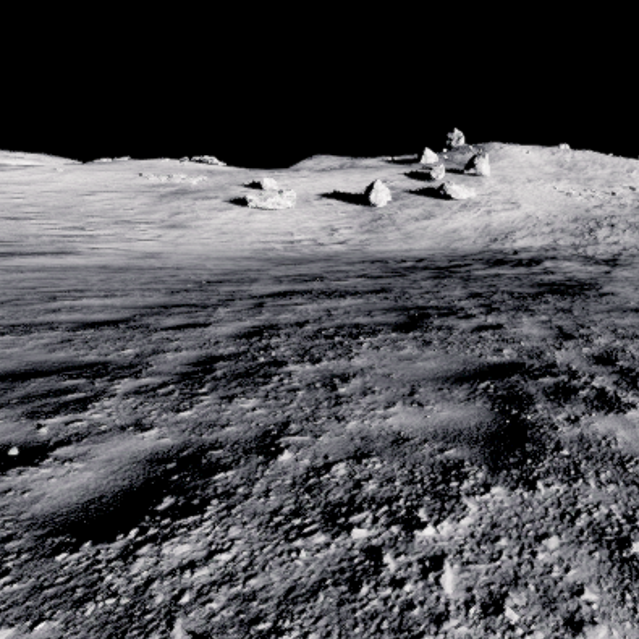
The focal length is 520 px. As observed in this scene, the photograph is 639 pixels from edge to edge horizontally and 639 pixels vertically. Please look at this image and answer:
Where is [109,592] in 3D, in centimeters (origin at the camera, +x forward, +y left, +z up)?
(204, 73, -96)

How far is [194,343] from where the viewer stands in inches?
242

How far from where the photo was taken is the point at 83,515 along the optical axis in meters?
2.56

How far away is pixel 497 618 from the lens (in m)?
1.81

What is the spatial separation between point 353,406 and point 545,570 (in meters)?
2.03

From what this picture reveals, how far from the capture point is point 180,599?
1.99 m

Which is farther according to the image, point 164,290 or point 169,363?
point 164,290

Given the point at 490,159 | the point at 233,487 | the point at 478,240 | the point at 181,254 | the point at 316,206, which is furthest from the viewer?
the point at 490,159

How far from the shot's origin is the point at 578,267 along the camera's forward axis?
1858 cm

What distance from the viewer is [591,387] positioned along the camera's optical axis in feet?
14.4

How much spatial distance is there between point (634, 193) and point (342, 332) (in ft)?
193

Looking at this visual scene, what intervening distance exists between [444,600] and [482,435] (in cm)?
160

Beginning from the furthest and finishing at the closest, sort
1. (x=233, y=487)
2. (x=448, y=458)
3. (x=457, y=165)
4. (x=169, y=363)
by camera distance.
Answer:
(x=457, y=165)
(x=169, y=363)
(x=448, y=458)
(x=233, y=487)

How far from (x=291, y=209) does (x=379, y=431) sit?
37428 mm

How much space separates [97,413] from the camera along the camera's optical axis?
3.90 metres

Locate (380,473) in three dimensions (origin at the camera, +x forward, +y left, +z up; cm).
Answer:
(289, -35, -83)

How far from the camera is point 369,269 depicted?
17.6 metres

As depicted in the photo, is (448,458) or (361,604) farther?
(448,458)

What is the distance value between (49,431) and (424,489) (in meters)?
2.40

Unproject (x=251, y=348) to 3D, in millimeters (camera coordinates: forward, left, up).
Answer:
(5902, 716, -294)

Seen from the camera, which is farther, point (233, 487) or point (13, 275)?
point (13, 275)

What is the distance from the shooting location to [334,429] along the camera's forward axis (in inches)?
138

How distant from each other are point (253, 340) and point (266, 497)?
3.76 m
